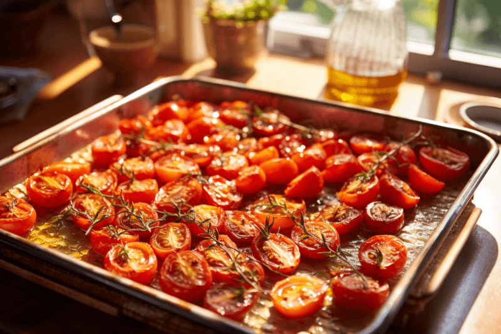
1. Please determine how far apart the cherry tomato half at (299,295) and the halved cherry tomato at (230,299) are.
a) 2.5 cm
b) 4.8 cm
b) 4.8 cm
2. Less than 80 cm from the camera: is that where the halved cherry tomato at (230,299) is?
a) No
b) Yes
b) Yes
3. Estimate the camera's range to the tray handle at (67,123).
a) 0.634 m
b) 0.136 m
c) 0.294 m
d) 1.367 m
a) 0.634 m
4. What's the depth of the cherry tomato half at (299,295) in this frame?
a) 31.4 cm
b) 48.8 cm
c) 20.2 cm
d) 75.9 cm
b) 48.8 cm
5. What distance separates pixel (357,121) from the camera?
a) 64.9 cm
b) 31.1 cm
a) 64.9 cm
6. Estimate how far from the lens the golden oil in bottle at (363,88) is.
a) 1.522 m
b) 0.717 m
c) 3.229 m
b) 0.717 m
